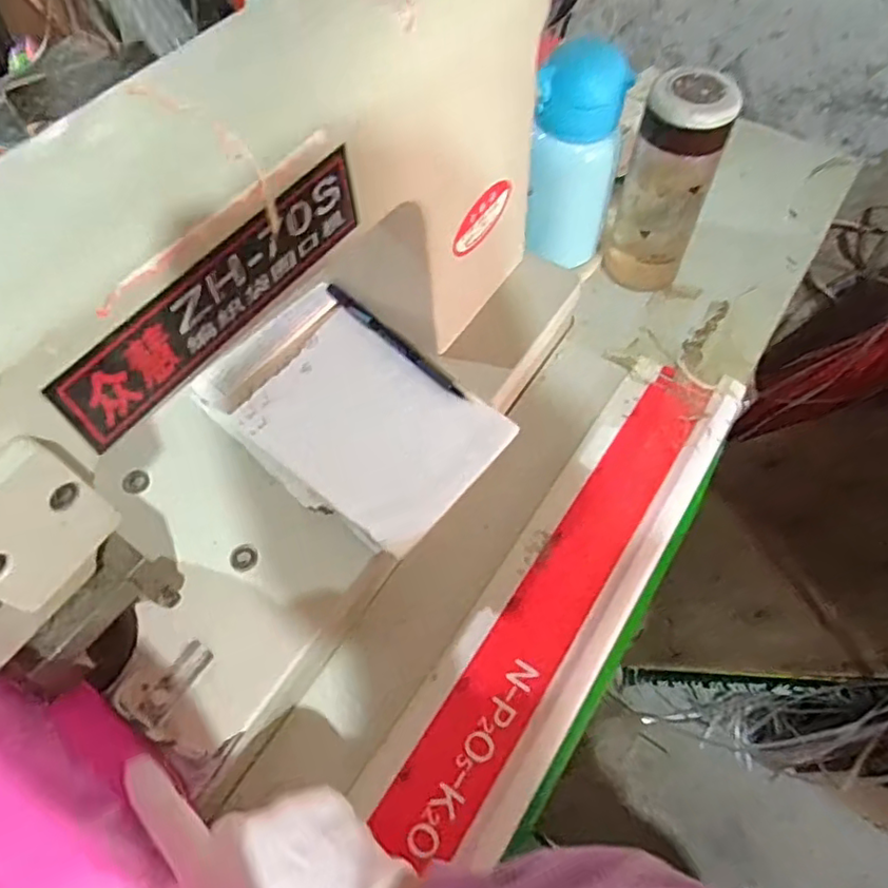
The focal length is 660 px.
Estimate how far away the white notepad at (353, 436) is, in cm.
46.7
